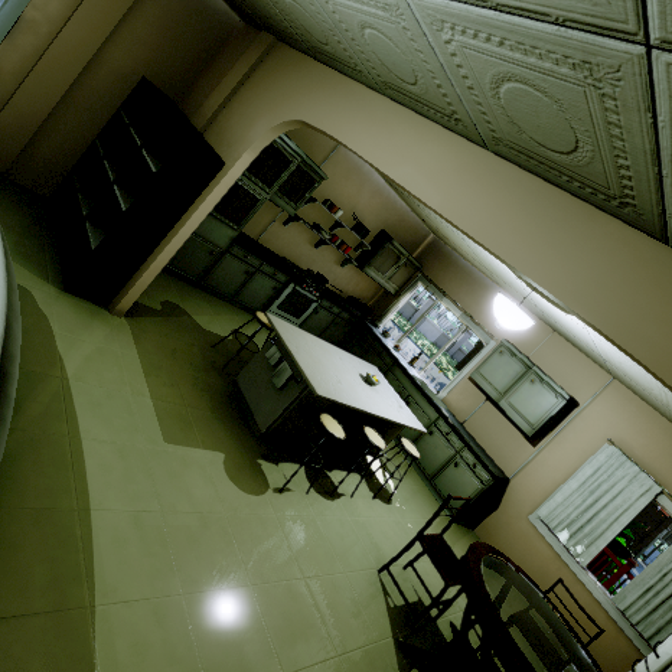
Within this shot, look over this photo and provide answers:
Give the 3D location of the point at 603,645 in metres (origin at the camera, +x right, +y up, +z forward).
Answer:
(3.01, -3.42, 5.36)

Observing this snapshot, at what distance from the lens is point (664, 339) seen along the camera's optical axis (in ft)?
5.35

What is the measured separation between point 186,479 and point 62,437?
83 cm

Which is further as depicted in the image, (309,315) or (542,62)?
(309,315)

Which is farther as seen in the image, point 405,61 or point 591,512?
point 591,512

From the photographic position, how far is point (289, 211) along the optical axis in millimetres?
6252

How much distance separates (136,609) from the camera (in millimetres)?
2391

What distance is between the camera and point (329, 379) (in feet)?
14.3

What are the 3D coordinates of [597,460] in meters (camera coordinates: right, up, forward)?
(3.31, -1.54, 5.82)

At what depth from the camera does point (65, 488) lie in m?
2.60

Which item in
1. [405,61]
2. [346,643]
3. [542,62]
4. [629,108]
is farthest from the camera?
[346,643]

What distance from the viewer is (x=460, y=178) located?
239cm

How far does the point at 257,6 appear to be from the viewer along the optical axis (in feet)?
11.7

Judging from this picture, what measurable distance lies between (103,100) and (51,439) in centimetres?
365

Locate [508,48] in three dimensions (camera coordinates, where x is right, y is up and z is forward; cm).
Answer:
(55, 93, 137)

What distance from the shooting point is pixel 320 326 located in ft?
25.4

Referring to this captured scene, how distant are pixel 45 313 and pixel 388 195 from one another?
526cm

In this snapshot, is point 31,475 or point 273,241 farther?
point 273,241

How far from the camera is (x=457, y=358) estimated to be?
33960 millimetres

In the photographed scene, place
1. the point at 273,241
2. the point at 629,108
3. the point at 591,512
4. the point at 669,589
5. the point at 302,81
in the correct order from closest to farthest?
the point at 629,108 < the point at 302,81 < the point at 669,589 < the point at 591,512 < the point at 273,241

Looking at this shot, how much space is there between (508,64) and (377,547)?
4.07 metres

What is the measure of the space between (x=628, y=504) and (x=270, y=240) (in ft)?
18.8

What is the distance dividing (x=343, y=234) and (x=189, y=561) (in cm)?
553
